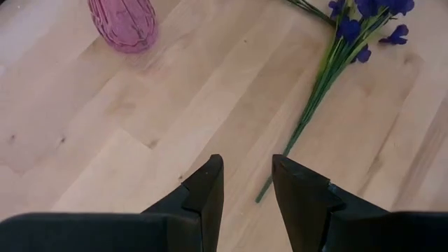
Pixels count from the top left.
<question>The purple flower at (349, 31): still ahead of the fingertips after they advance 10 cm in the direction they face?
(1) Yes (2) No</question>
<answer>(1) Yes</answer>
<question>Does the robot need to move its hand up or down, as its camera sees things, to point at the purple flower at (349, 31)?
(1) up (2) down</question>
<answer>(1) up</answer>
<question>Please report the left/right offset of the purple flower at (349, 31) from the gripper.
(1) right: 14.1 cm (2) left: 14.1 cm</question>
<answer>(1) right: 14.1 cm</answer>
